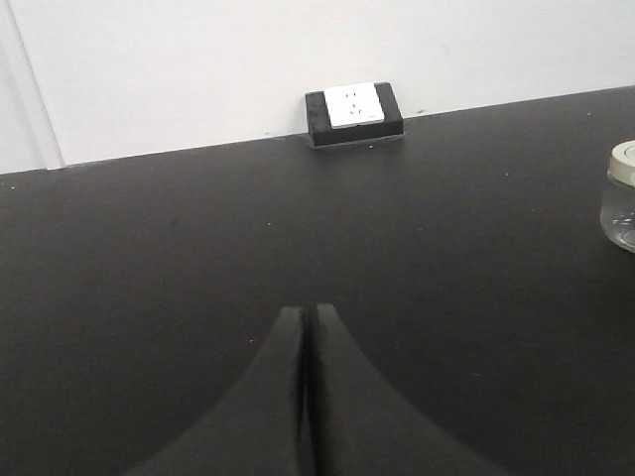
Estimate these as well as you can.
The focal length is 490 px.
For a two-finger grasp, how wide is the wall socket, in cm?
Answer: I'd estimate 8.6 cm.
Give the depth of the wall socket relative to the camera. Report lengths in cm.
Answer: Close to 80.8 cm.
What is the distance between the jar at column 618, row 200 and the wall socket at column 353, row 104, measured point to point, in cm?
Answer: About 47.0 cm apart.
